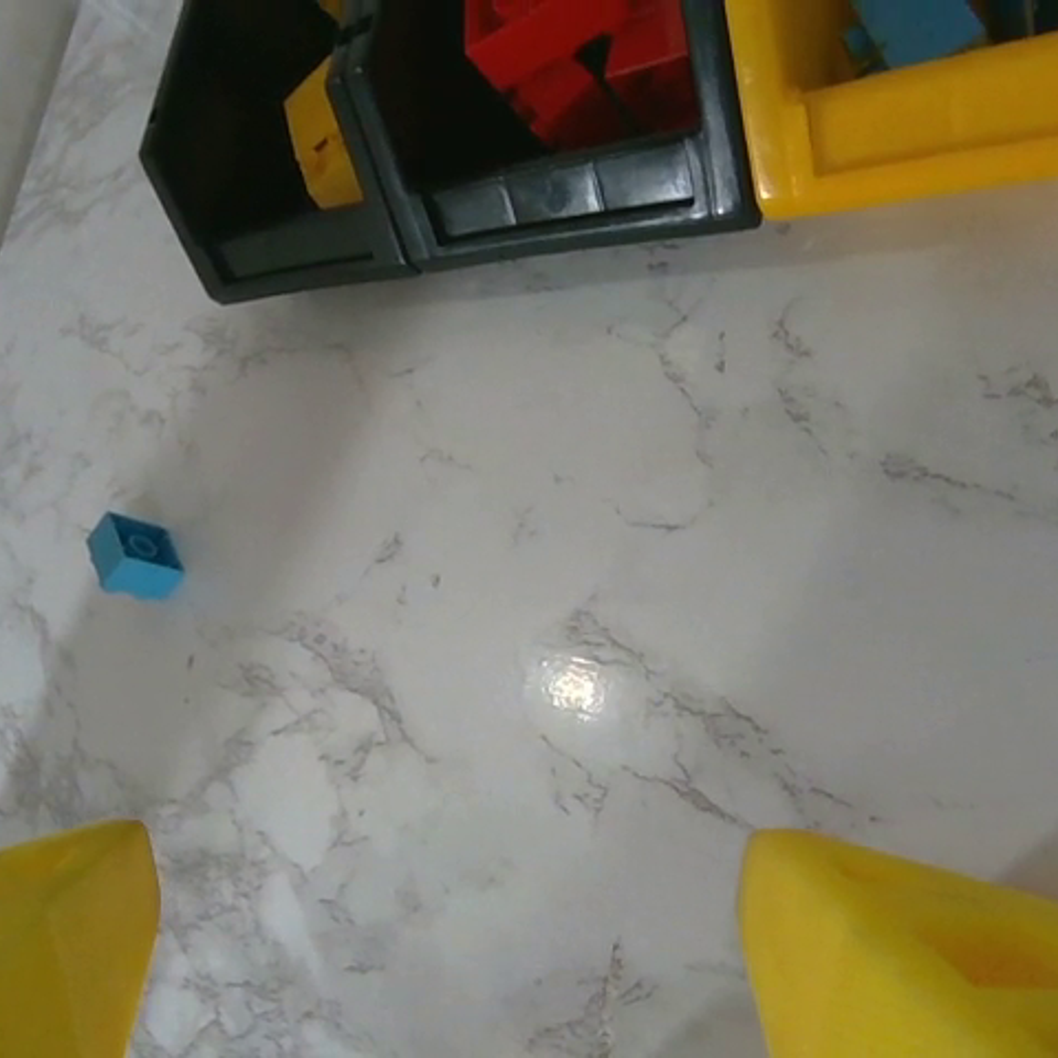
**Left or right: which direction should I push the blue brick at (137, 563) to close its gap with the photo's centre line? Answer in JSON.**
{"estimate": "right"}

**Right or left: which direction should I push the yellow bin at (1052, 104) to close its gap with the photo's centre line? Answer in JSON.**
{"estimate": "left"}

